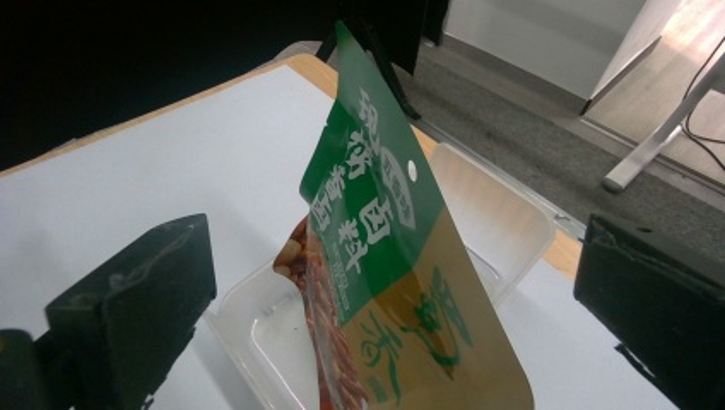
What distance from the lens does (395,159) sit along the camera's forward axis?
5.74 inches

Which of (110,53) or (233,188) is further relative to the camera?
(110,53)

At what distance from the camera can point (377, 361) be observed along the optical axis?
185 mm

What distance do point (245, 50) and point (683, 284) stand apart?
156.7cm

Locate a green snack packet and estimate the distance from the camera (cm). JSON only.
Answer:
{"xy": [385, 257], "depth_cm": 17.0}

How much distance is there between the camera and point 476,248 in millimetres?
353

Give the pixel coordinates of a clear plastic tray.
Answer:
(505, 222)

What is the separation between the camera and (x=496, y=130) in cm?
147.1

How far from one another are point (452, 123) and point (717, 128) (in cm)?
109.0

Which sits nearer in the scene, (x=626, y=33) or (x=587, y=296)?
(x=587, y=296)

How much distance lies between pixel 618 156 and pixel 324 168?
1.553 metres

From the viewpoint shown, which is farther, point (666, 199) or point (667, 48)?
point (667, 48)

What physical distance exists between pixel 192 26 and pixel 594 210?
146.7 centimetres

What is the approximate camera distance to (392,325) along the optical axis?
6.48 inches

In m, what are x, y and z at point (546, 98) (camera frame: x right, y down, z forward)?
(0.800, -0.462, 1.604)

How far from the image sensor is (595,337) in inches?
12.32

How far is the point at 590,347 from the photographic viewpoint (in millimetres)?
308

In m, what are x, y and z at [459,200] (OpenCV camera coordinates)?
(0.090, -0.004, 0.346)

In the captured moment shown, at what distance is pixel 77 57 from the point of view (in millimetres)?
1041
